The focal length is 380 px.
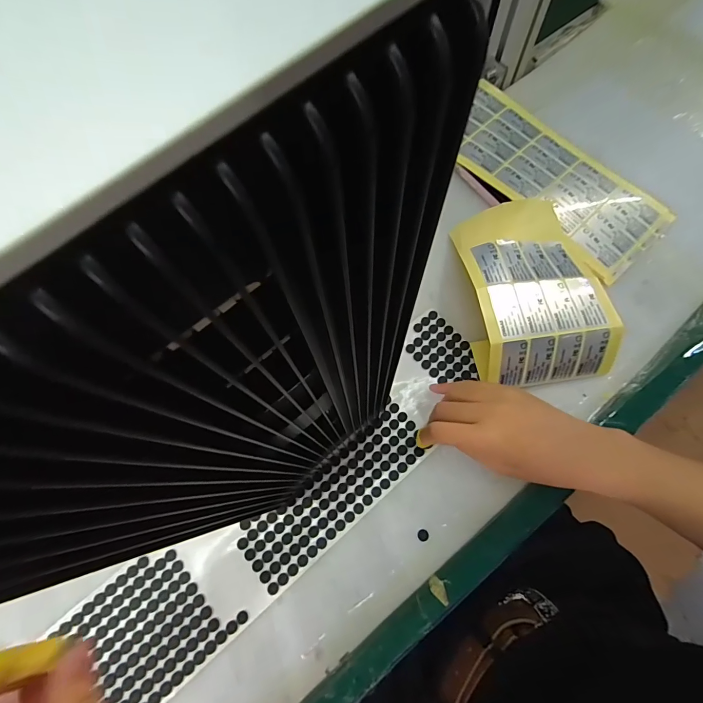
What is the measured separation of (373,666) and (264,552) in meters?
0.129

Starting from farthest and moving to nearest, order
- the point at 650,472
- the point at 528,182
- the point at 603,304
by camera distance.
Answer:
1. the point at 528,182
2. the point at 603,304
3. the point at 650,472

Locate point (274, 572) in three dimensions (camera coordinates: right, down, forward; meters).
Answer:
(-0.068, 0.194, 0.333)

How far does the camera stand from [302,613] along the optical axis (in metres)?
0.323

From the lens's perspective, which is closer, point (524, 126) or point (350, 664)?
point (350, 664)

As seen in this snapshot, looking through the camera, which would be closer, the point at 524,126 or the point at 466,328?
the point at 466,328

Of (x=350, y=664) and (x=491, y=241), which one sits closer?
(x=350, y=664)

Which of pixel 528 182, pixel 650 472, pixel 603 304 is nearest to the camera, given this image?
pixel 650 472

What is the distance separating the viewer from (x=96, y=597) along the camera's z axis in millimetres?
332

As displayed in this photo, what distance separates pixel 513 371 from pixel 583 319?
3.06 inches

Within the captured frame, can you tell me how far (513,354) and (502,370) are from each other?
0.018 meters

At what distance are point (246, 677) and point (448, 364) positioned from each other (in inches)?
12.72

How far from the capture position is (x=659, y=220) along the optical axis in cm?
42.6

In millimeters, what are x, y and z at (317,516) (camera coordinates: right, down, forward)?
(-31, 151, 348)

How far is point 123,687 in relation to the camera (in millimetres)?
310

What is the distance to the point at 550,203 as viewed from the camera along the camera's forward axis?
0.426m

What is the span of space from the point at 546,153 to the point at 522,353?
27.2 centimetres

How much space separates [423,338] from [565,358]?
0.135 metres

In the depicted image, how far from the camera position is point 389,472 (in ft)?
1.175

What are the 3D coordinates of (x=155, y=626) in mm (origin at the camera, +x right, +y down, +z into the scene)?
(-167, 235, 324)

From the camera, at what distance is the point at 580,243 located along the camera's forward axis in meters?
0.418

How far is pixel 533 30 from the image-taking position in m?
0.453

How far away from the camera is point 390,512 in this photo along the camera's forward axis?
34.6 centimetres
